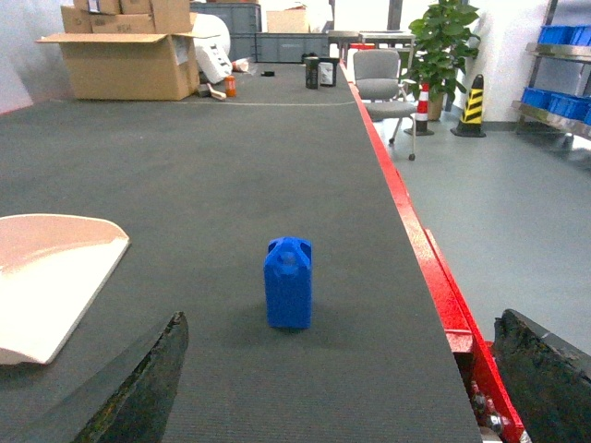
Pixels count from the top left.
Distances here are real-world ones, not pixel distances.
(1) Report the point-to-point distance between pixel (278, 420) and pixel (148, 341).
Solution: about 0.264 metres
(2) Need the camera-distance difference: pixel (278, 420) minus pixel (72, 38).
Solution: about -1.094 metres
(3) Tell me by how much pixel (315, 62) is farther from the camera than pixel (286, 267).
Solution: about 1.378 metres
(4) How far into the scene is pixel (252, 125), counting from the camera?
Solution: about 1.171 metres
